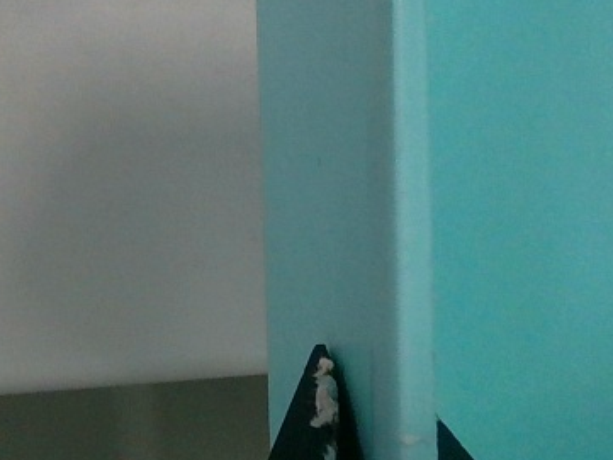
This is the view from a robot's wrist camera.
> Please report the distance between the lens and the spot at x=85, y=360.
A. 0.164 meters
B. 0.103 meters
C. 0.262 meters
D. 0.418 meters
C
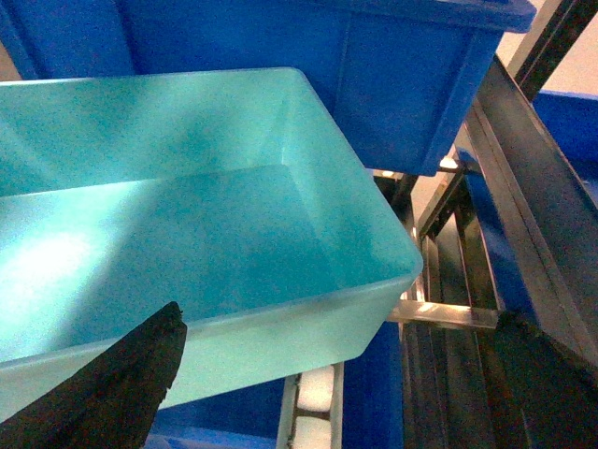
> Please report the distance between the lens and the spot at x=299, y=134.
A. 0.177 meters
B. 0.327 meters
B
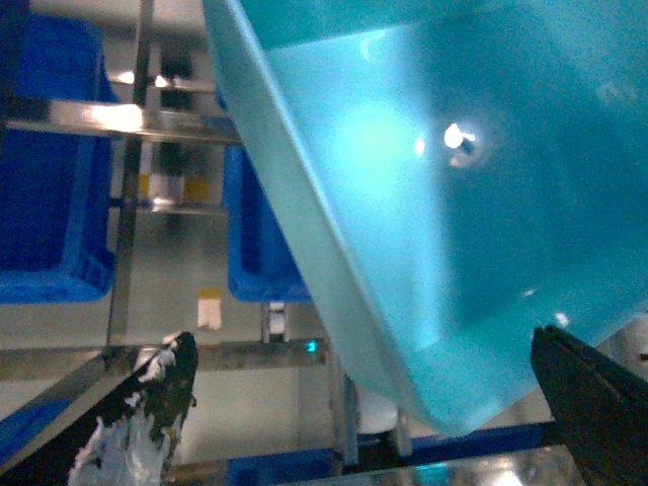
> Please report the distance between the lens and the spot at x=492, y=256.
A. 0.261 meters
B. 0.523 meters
A
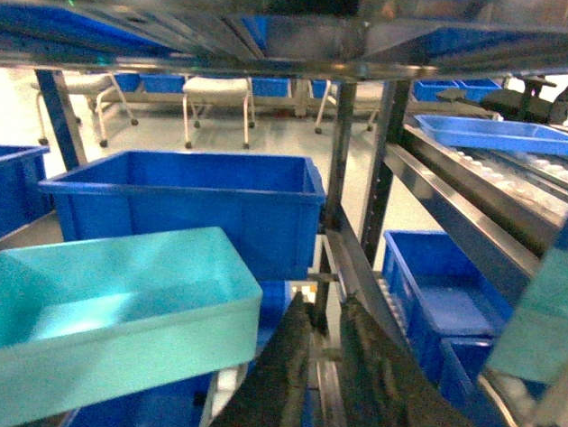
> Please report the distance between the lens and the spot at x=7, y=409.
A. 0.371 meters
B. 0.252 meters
A
